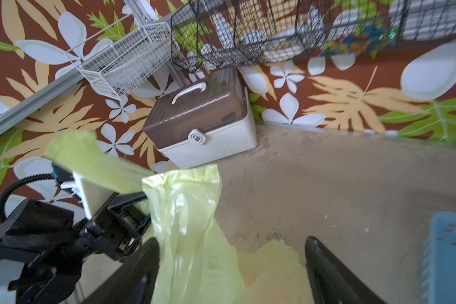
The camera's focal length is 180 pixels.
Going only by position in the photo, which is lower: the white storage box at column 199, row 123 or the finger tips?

the finger tips

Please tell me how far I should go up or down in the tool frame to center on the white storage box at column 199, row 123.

down: 8.2 centimetres

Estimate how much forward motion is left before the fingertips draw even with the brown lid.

40.6 centimetres

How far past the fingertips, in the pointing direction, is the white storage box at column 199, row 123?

42.3 centimetres

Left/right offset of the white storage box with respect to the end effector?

left: 9.5 centimetres

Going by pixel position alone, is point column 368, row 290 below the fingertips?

yes

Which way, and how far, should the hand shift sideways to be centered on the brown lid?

left: 6.4 centimetres

